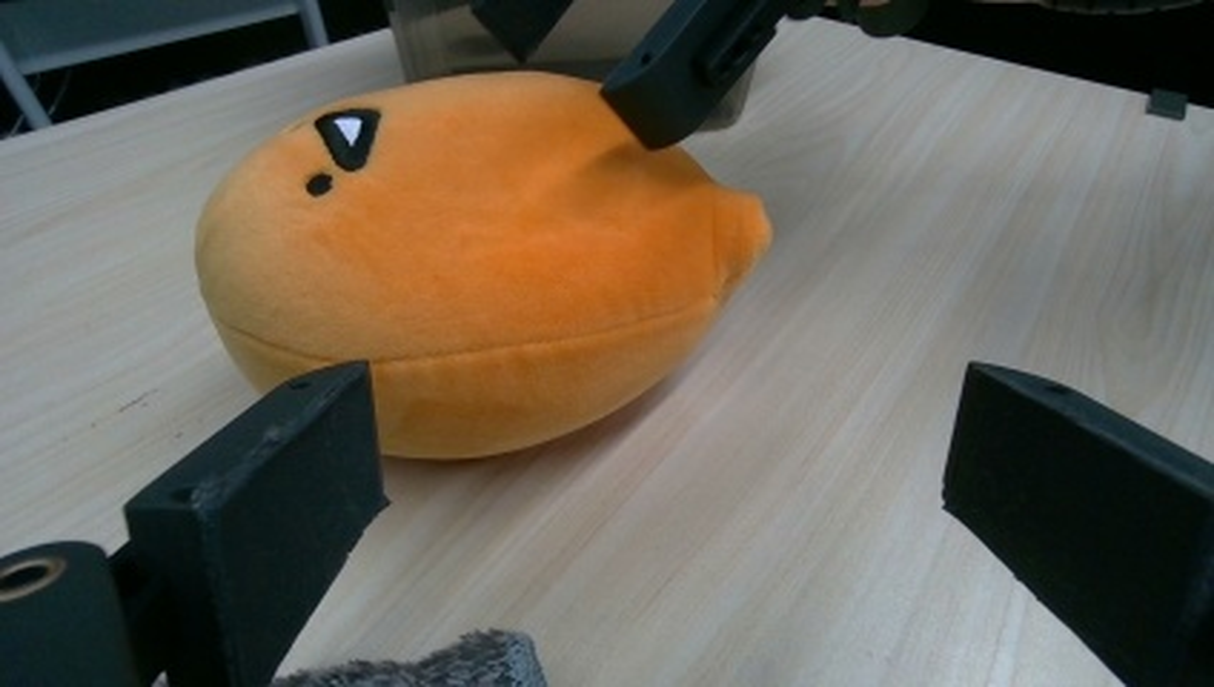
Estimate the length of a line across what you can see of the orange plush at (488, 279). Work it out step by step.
Actual size: about 11.0 cm
Endpoints: (281, 132), (643, 389)
Apparent size = sqrt((643 - 281)^2 + (389 - 132)^2) = 444 px
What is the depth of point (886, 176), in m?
0.34
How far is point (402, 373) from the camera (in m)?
0.14
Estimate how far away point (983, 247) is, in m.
0.30
